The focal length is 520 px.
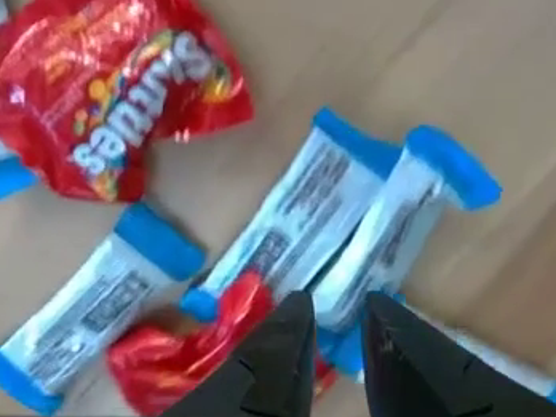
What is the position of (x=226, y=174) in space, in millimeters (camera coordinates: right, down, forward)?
(-18, -12, 187)

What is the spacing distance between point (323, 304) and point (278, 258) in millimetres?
22

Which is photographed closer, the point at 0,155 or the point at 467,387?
the point at 467,387

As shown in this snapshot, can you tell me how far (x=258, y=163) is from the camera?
0.608ft

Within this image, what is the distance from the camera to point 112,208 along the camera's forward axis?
19.3 cm

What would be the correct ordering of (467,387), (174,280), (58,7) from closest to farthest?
(467,387), (58,7), (174,280)

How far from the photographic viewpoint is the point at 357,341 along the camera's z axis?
0.597 ft

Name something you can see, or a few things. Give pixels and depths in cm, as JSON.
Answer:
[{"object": "red packet", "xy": [125, 96], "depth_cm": 16.4}]

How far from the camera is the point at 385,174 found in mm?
170

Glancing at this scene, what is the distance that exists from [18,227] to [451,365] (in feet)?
0.576

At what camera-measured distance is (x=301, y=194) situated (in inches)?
6.82

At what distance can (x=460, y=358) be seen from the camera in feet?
0.238

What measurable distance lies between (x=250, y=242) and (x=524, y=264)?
0.334 feet

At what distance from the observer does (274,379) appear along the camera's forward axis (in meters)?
0.066

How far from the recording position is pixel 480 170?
0.159 m

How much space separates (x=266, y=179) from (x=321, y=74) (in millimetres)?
41

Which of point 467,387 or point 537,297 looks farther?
point 537,297

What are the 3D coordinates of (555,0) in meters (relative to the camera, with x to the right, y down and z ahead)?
(0.090, -0.067, 0.166)
